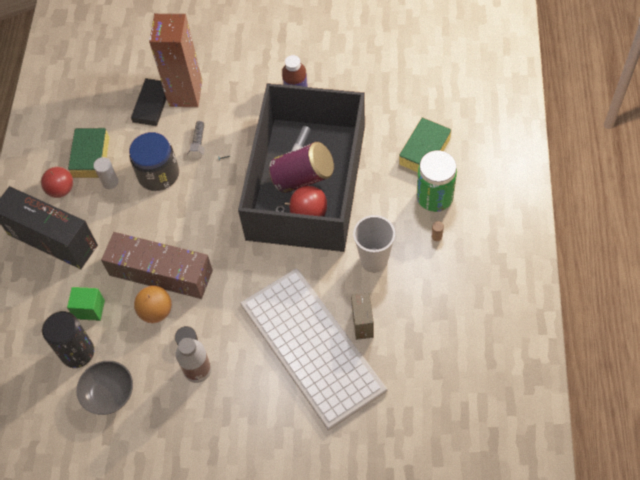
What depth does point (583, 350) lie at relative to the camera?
2444mm

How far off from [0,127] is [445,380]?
5.589ft

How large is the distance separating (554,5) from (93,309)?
1837 millimetres

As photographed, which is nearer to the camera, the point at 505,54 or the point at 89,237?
the point at 89,237

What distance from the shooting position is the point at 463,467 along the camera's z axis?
5.561 feet

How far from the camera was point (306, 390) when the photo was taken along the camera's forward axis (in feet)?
5.779

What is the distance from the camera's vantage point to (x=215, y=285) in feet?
6.192

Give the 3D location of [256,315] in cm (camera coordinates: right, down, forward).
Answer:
(-12.0, 14.2, 183.4)

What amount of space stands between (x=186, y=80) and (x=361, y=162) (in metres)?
0.399

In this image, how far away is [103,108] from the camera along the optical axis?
6.904 feet

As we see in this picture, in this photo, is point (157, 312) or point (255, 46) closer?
point (157, 312)

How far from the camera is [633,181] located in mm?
2670

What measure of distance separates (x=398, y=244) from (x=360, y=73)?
0.428m

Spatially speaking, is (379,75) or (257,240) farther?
(379,75)

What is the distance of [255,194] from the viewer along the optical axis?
6.389 feet

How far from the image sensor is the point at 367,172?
6.539 ft

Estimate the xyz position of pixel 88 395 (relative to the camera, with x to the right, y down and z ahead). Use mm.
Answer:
(-424, 285, 1785)
